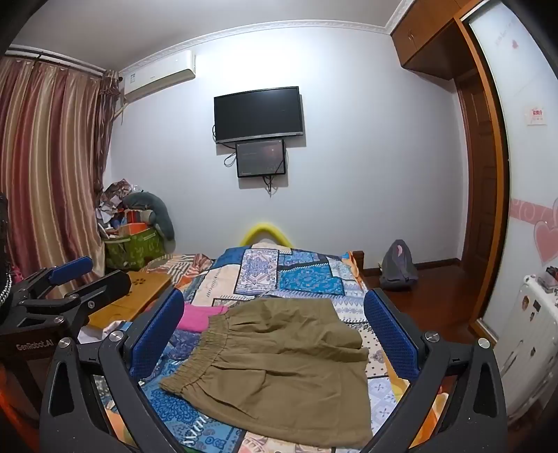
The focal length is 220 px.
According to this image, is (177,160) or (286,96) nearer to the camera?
(286,96)

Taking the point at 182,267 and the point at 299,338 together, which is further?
the point at 182,267

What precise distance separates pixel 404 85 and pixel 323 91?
847 mm

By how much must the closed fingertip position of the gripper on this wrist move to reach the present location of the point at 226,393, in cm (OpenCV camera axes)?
(-7.8, 23.2, 14.7)

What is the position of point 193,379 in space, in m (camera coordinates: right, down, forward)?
(-0.144, 0.269, 0.306)

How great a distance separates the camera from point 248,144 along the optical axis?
5.383 feet

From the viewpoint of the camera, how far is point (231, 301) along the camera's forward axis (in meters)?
0.79

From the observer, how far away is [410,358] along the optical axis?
0.06 metres

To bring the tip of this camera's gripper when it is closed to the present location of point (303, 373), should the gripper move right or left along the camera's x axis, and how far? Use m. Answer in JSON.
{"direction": "right", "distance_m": 0.058}

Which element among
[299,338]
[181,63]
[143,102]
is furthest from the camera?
[143,102]

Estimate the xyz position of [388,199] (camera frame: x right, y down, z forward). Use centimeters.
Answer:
(102.7, -28.3, 170.4)

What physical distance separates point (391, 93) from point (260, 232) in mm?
1792

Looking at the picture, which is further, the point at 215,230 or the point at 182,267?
the point at 215,230

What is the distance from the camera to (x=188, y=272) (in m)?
1.22

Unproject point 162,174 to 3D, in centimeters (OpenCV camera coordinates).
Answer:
(-106.0, -55.4, 184.0)

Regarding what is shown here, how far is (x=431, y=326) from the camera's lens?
1.06 meters

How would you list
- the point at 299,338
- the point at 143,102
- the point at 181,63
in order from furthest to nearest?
the point at 143,102
the point at 181,63
the point at 299,338

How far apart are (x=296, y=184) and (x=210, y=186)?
29.83 inches

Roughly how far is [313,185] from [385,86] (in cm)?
120.9

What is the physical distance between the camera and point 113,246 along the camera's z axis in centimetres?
155.2

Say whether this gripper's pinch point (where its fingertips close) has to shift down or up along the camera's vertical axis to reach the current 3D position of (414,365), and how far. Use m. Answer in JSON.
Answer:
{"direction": "down", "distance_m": 0.018}

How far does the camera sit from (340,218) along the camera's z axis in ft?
5.87

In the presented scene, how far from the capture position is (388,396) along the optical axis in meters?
0.29

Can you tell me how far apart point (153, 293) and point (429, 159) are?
2.37 m

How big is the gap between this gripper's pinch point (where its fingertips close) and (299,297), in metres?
0.57

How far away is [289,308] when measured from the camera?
0.58 metres

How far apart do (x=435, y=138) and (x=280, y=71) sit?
1588 mm
